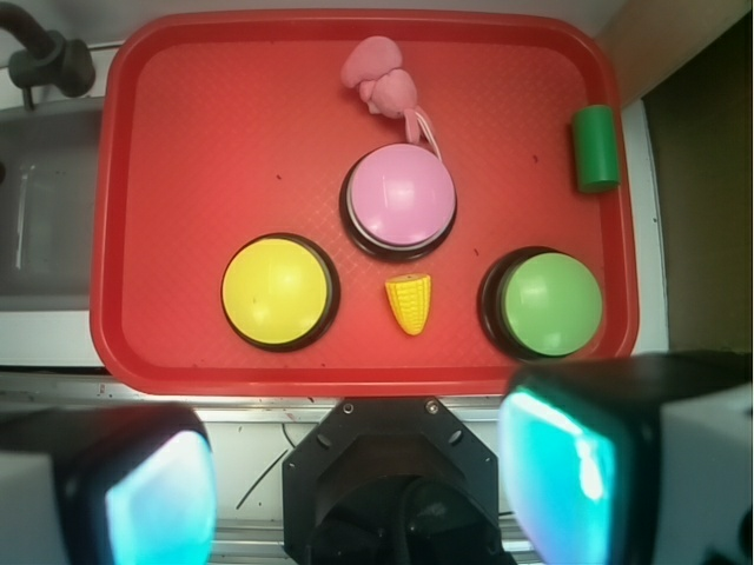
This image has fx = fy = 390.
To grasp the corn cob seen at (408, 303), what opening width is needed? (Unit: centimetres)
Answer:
Best guess: 2.7 cm.
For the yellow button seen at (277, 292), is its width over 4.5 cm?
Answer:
Yes
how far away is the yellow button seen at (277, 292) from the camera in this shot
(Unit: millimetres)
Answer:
Somewhere near 257 mm.
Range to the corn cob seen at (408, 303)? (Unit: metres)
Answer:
Depth: 0.268 m.
